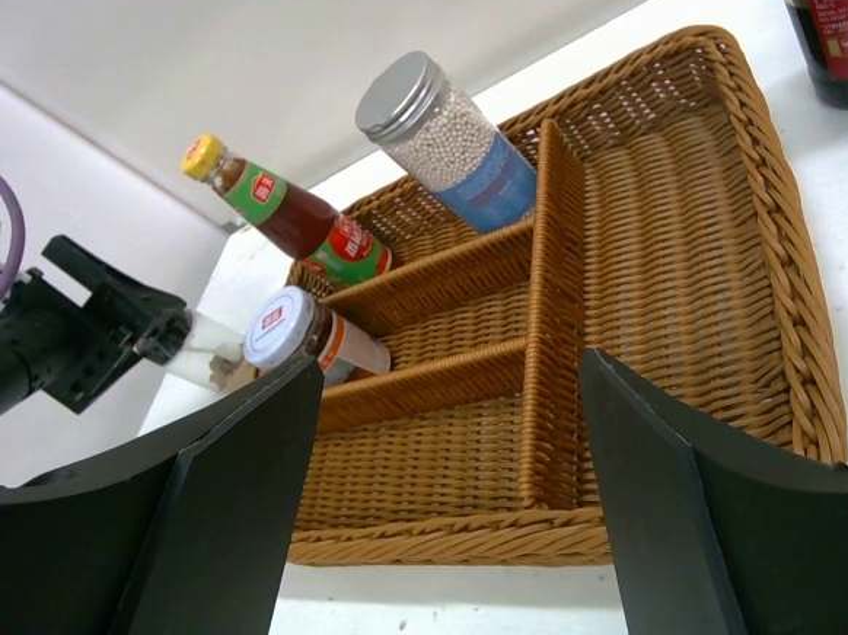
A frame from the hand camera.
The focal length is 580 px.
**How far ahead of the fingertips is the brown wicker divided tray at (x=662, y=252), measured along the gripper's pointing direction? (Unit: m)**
The brown wicker divided tray at (x=662, y=252) is 0.150m ahead.

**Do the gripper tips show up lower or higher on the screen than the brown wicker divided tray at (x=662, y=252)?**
In the picture, the gripper tips appear lower than the brown wicker divided tray at (x=662, y=252).

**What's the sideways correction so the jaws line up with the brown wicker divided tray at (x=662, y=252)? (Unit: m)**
My estimate is 0.119m right.

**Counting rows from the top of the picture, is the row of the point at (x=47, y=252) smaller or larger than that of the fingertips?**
The row number is smaller for the point at (x=47, y=252).

